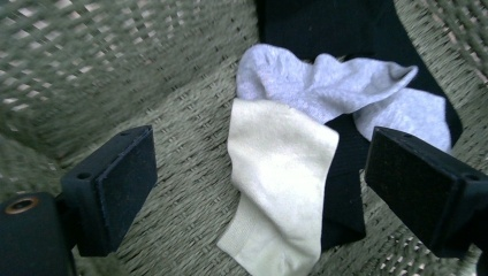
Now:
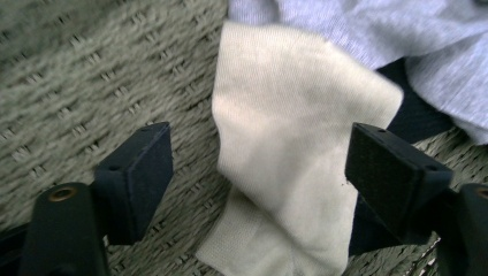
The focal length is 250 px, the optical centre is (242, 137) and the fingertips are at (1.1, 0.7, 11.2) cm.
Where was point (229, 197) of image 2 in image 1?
[239, 204]
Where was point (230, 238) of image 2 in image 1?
[240, 232]
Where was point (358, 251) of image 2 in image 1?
[329, 244]
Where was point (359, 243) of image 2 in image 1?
[330, 238]
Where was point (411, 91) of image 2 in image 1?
[358, 134]
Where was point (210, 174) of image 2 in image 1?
[226, 190]
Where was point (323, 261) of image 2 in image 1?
[303, 248]
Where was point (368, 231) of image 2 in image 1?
[336, 230]
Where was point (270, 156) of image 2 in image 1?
[263, 175]
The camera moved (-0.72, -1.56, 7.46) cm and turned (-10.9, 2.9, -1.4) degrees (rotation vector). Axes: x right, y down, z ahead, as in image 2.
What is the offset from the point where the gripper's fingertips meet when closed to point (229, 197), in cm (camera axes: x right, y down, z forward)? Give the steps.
Match in image 1: (239, 204)
Lens distortion: small
Corrected for the turn = (239, 204) rotated by (10.9, -2.9, 1.4) degrees = (226, 155)
Shift in y = 155 − 197 = -42 px
Pixels from centre = 155 − 137 = 18 px
Depth = (focal length × move down − pixels from centre × move ahead) / shift = (250 × (-1.56) − 18 × 7.46) / (-42) = (-390 − 134.28) / (-42) = -524.28 / (-42) = 12.5 cm
Right of the camera = (x − centre x) × depth / focal length = (229 − 242) × 12.5 / 250 = -0.7 cm
Down from the camera = (y − centre y) × depth / focal length = (197 − 137) × 12.5 / 250 = 3.0 cm
From the fingertips = (right, down, depth) − fingertips = (-0.7, 3.0, 12.5) − (1.1, 0.7, 11.2) = (-1.8, 2.3, 1.3) cm
Between the fingers? no
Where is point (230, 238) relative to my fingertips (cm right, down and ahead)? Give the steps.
Match in image 1: (240, 232)
Lens distortion: small
Corrected for the turn = (240, 232) rotated by (10.9, -2.9, 1.4) degrees = (226, 181)
Shift in y = 181 − 238 = -57 px
Pixels from centre = 181 − 137 = 44 px
Depth = (focal length × move down − pixels from centre × move ahead) / shift = (250 × (-1.56) − 44 × 7.46) / (-57) = (-390 − 328.24) / (-57) = -718.24 / (-57) = 12.6 cm
Right of the camera = (x − centre x) × depth / focal length = (230 − 242) × 12.6 / 250 = -0.6 cm
Down from the camera = (y − centre y) × depth / focal length = (238 − 137) × 12.6 / 250 = 5.1 cm
From the fingertips = (right, down, depth) − fingertips = (-0.6, 5.1, 12.6) − (1.1, 0.7, 11.2) = (-1.7, 4.4, 1.4) cm
Between the fingers? no
